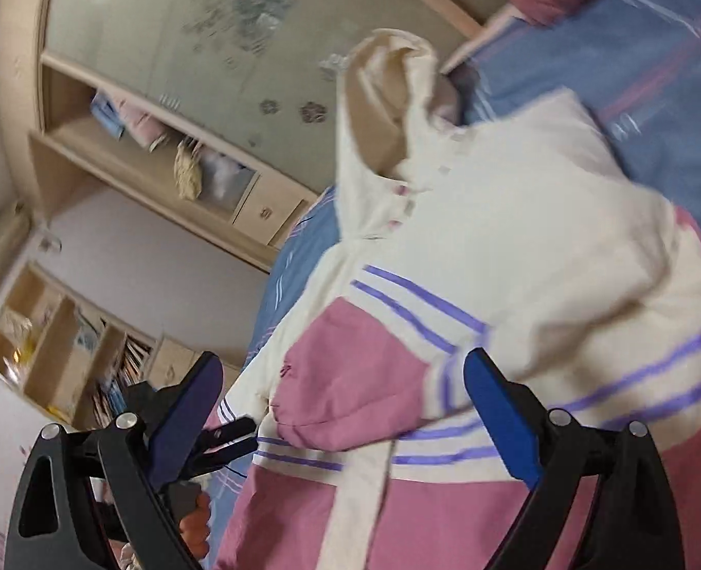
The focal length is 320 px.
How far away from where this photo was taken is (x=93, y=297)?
144.8 centimetres

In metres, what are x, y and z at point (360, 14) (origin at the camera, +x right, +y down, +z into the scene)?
(0.030, -0.664, 0.560)

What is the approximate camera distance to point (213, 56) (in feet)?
2.259

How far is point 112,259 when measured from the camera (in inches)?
62.39

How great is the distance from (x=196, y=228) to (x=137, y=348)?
91.5cm

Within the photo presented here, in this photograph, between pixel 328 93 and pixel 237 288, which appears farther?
pixel 237 288

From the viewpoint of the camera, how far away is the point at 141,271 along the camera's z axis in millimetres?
1685

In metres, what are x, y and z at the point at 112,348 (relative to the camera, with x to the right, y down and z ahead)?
(-1.450, 0.411, 1.492)

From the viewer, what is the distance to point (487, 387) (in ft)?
0.306

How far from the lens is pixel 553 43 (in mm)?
214

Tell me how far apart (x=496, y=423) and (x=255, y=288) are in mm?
2145

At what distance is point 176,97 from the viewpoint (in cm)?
82.2

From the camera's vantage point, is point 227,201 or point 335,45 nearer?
point 335,45

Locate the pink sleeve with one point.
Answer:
(351,367)

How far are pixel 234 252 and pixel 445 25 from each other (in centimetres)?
127.5

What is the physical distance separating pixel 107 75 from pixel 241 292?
5.167 feet

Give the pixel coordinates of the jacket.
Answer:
(529, 249)

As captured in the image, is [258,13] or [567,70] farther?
[258,13]

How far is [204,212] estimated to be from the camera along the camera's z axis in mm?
1369
